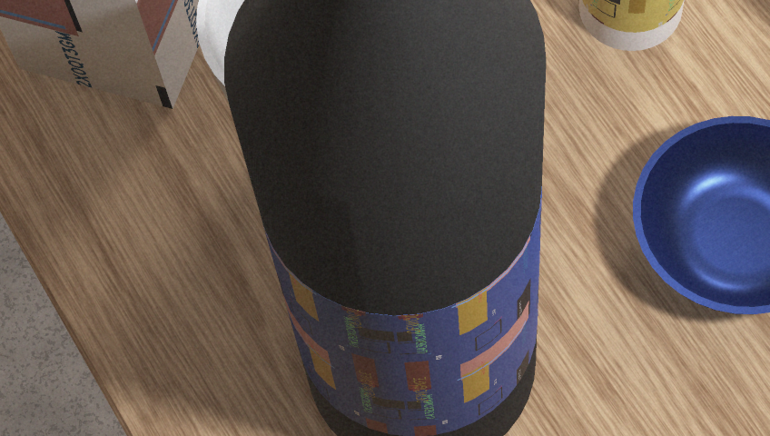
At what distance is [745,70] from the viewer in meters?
0.767

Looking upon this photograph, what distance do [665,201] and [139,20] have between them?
0.215m

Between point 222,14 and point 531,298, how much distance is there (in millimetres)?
157

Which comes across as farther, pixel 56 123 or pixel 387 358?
pixel 56 123

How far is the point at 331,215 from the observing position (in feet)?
1.661

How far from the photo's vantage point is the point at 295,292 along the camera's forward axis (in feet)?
1.929

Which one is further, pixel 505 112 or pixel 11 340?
pixel 11 340

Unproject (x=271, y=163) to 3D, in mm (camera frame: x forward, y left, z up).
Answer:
(500, 30, 15)

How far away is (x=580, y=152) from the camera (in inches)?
29.78

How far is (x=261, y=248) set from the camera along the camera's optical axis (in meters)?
0.747

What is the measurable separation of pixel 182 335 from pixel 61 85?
0.413 ft

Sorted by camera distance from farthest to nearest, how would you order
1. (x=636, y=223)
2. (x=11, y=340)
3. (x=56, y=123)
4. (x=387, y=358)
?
(x=11, y=340), (x=56, y=123), (x=636, y=223), (x=387, y=358)

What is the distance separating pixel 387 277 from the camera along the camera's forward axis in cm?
53.8

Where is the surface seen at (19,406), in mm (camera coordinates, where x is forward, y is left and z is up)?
(1683, 327, -169)

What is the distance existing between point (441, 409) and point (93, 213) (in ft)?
0.624

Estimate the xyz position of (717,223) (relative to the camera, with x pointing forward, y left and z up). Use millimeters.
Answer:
(735, -130, -2)

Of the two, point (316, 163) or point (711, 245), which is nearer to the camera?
point (316, 163)

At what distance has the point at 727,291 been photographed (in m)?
0.721

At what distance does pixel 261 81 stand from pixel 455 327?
0.412 feet

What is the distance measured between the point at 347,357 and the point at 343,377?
0.91 inches

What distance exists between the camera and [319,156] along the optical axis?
48.9 cm

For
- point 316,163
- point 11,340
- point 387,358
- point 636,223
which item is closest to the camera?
point 316,163

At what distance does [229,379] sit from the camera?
28.52 inches
